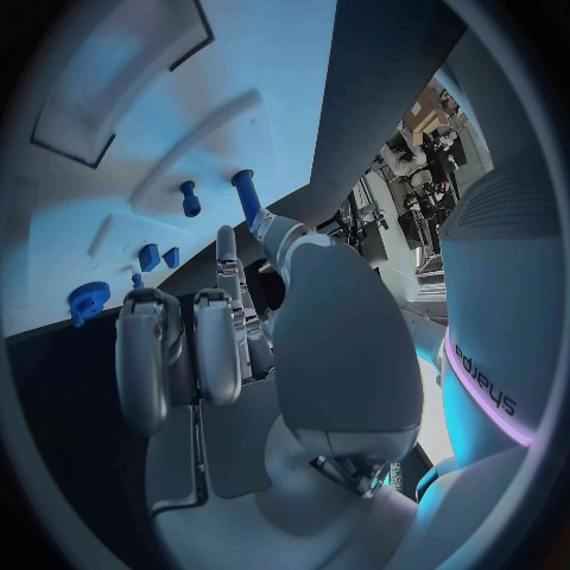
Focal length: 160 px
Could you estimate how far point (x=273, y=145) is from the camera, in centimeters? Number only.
11.9
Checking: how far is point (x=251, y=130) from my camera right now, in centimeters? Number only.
9.1
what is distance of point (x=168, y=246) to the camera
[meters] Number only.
0.163
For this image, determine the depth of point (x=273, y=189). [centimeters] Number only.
19.6
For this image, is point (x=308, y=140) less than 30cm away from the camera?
Yep
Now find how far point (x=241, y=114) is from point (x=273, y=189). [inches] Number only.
4.8
